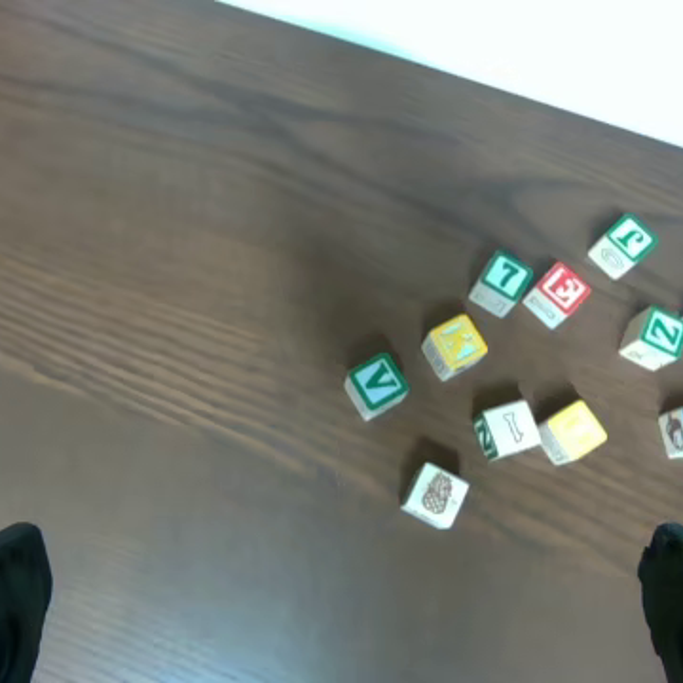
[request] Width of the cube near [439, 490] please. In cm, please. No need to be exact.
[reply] 3 cm
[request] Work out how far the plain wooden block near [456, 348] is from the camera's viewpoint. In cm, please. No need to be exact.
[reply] 41 cm
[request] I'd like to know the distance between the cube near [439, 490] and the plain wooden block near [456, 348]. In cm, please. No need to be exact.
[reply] 9 cm
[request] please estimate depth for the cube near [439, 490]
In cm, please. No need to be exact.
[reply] 38 cm
